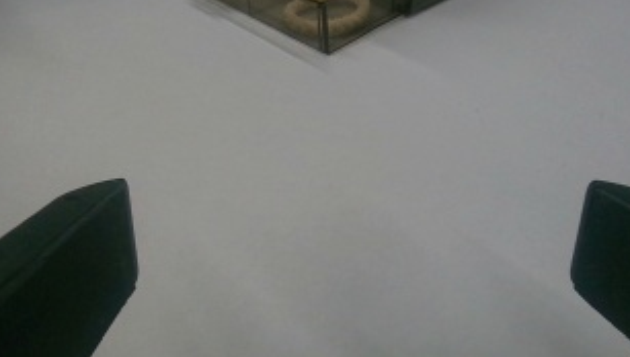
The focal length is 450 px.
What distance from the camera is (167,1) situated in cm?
33.1

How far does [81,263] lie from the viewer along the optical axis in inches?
2.71

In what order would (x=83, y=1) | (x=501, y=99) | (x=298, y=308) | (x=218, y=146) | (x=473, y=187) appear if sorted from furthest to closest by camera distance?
(x=83, y=1)
(x=501, y=99)
(x=218, y=146)
(x=473, y=187)
(x=298, y=308)

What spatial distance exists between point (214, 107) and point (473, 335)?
157mm

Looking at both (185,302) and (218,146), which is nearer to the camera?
(185,302)

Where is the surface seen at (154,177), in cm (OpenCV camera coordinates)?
(-6.8, -0.1, 18.9)

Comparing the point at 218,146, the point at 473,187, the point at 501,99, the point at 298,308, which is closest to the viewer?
the point at 298,308

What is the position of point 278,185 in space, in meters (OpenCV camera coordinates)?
(-0.015, 0.003, 0.184)

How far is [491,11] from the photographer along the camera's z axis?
0.987ft

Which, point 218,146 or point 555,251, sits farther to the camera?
point 218,146

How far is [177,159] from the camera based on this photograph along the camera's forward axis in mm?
197

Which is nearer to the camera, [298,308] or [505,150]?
[298,308]

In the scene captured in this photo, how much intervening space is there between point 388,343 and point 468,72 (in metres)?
0.167

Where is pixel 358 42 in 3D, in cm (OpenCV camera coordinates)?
(2.6, -8.4, 27.3)

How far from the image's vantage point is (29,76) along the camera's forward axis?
9.97 inches

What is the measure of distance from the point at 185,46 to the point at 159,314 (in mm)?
188

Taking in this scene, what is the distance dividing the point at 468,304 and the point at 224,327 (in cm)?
7.7

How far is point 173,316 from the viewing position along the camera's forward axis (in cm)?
14.1

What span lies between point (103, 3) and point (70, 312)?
331 mm

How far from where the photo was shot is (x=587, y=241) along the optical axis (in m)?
0.087

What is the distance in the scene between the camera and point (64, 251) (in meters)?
0.065

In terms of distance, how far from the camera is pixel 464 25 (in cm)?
28.6

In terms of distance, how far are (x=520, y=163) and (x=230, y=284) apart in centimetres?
13.0
